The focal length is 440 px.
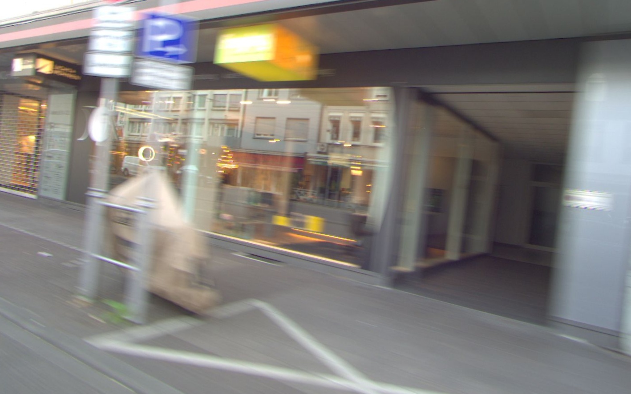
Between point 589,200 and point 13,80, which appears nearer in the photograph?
point 589,200

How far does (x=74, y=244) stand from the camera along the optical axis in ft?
25.2

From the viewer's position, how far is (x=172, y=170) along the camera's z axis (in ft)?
49.7

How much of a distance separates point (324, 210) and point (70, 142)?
22.5 ft

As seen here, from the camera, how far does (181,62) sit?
4253 mm

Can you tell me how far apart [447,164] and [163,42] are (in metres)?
12.8

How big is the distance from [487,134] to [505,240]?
20.9 feet

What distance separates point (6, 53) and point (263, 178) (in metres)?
8.00

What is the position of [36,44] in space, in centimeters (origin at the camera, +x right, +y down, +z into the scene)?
(-570, -301, 947)

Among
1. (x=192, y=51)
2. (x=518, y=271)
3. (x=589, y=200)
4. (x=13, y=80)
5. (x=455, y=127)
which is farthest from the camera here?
(x=13, y=80)

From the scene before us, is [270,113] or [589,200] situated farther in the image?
[270,113]

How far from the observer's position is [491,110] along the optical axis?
768cm

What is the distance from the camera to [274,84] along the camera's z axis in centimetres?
792

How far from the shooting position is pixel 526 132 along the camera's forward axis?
932 cm

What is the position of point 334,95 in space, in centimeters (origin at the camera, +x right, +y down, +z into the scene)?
(36, -184, 828)

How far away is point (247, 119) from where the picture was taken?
13.4 meters

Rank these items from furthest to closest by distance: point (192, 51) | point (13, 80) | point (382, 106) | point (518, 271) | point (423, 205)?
point (13, 80), point (518, 271), point (382, 106), point (423, 205), point (192, 51)

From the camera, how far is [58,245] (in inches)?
295

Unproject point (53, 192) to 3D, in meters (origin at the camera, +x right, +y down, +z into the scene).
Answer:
(-7.02, -0.11, 12.37)

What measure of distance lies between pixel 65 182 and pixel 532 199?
14.4m

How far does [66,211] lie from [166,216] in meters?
8.36

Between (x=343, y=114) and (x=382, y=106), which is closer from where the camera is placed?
(x=382, y=106)

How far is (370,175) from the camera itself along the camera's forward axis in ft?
43.0
